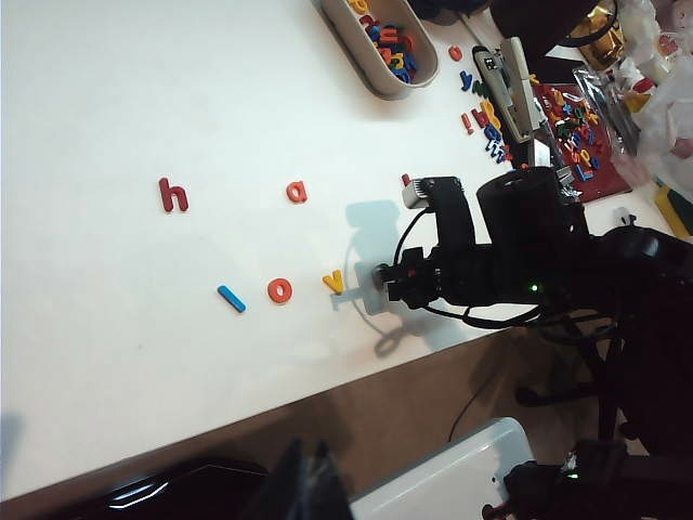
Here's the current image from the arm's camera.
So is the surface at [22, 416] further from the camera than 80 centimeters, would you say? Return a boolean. false
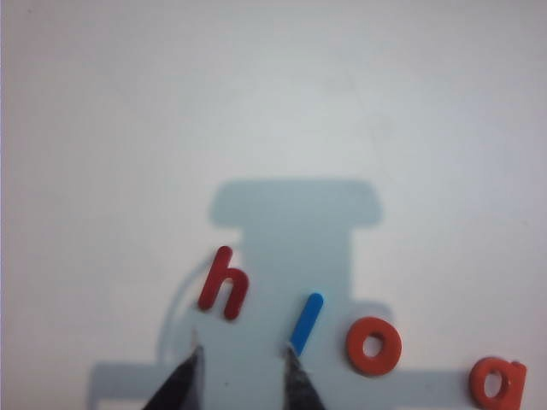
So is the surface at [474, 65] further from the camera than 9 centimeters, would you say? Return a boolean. true
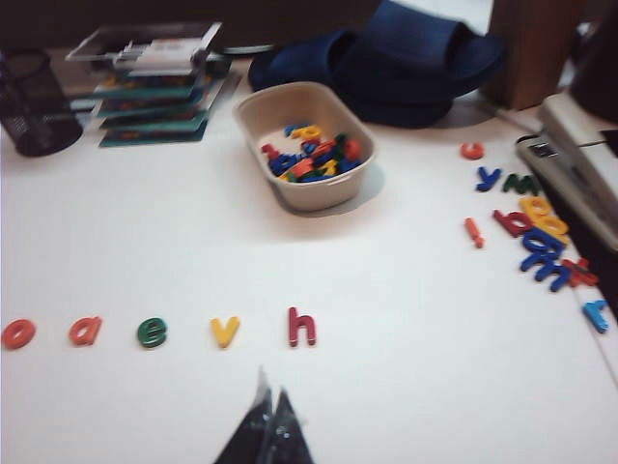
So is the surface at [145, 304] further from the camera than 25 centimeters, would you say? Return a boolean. true
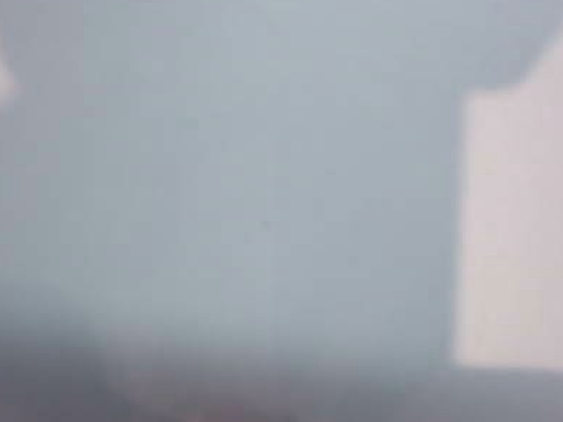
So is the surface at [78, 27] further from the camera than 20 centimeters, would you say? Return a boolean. false
